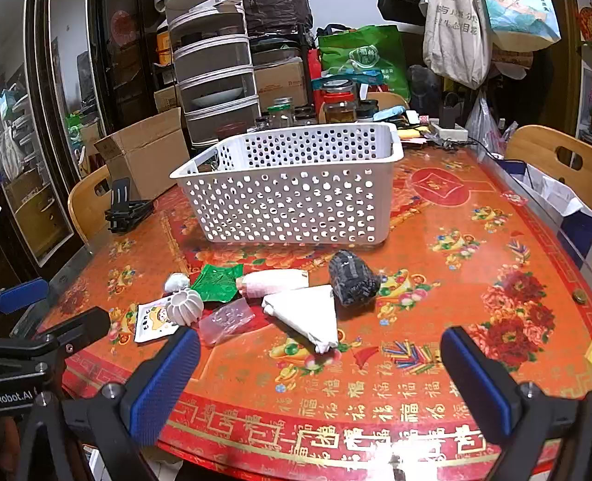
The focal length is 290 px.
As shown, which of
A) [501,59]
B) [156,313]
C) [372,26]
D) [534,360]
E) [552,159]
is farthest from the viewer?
[372,26]

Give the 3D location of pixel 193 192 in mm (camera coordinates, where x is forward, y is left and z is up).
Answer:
(369, 141, 66)

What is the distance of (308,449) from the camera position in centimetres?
17.4

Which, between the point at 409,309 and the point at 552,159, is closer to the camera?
the point at 409,309

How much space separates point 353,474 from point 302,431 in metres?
0.05

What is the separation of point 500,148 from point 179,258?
1.02m

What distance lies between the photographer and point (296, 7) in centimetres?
94.3

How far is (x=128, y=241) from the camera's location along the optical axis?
504 millimetres

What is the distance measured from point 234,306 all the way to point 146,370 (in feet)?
0.68

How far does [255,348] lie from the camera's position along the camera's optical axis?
0.27 metres

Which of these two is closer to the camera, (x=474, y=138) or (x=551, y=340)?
(x=551, y=340)

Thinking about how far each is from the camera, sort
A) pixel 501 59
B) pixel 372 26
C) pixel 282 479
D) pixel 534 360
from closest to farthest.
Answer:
pixel 282 479 → pixel 534 360 → pixel 501 59 → pixel 372 26

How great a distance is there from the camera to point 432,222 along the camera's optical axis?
389mm

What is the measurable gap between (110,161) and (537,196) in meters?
1.00

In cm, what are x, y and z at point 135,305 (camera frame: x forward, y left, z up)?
(34.5, 22.6, -8.8)

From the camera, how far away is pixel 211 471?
0.17 meters

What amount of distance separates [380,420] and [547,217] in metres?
0.45

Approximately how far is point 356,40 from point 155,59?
38.85 inches

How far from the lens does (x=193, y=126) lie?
0.79m

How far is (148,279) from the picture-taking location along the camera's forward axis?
1.280 feet

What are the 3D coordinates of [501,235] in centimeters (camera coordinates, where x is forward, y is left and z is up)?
(33.5, -29.7, 0.8)

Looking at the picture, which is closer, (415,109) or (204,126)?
(204,126)

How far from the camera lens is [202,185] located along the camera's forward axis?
1.159 ft
